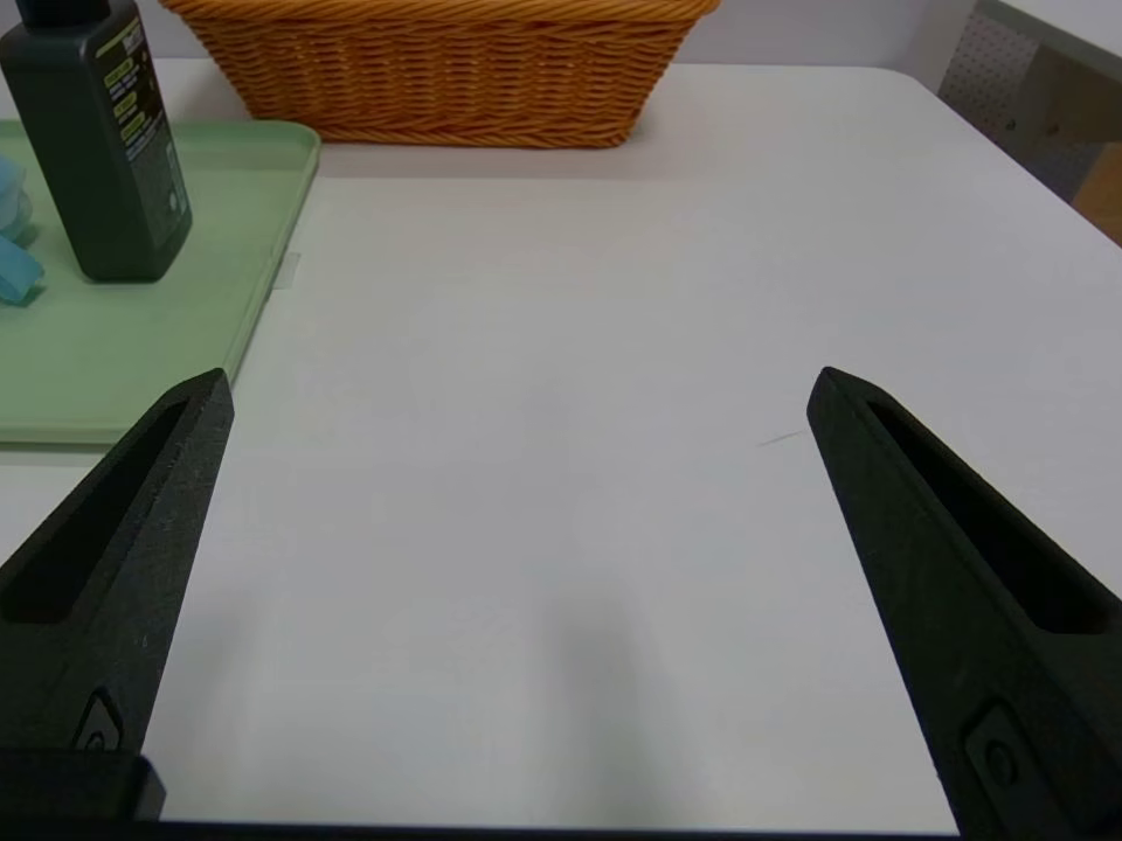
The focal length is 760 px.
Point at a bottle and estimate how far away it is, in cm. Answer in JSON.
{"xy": [75, 54], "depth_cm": 27.0}
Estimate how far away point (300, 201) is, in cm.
38.7
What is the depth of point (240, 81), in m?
0.428
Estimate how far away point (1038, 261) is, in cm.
35.9
